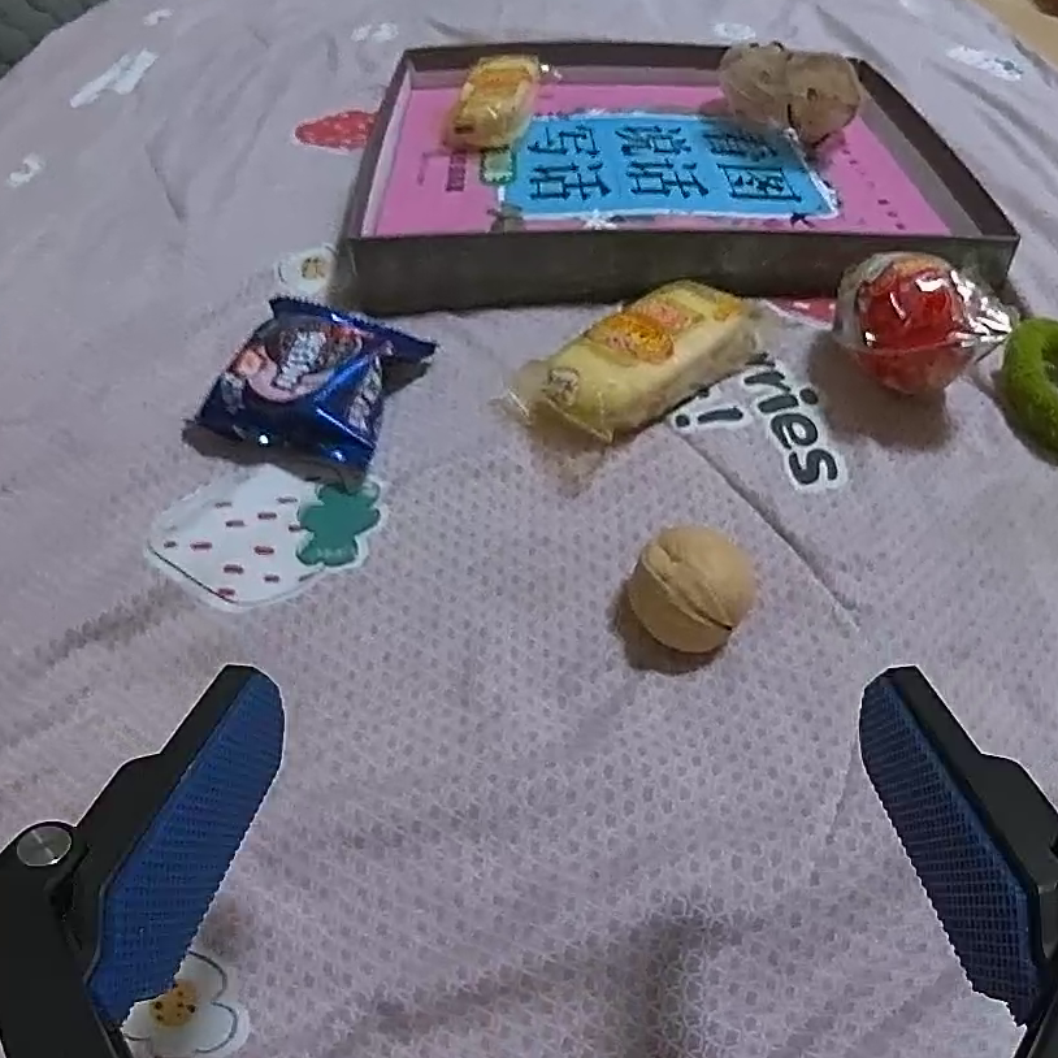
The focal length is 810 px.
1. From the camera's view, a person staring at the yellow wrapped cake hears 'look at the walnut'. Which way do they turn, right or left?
Right
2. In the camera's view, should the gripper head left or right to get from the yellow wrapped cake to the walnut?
Right
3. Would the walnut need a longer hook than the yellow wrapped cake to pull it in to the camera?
No
